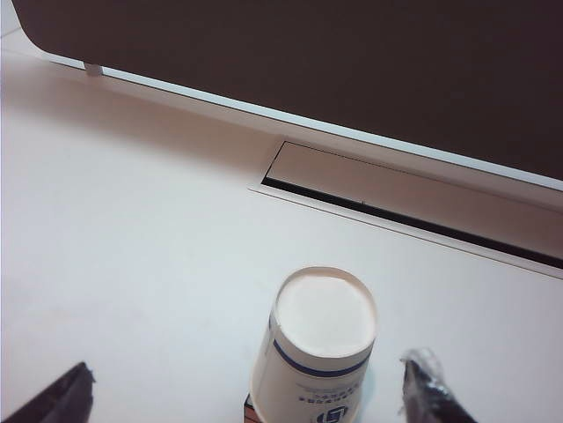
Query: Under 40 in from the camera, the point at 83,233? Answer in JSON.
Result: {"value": true}
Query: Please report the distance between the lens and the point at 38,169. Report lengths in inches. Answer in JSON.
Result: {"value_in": 18.1}
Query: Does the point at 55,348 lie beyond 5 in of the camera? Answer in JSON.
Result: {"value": true}
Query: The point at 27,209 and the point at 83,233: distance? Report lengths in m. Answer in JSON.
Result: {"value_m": 0.070}
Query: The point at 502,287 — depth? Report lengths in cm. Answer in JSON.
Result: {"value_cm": 40.4}
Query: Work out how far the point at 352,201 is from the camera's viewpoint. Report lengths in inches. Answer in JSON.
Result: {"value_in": 18.5}
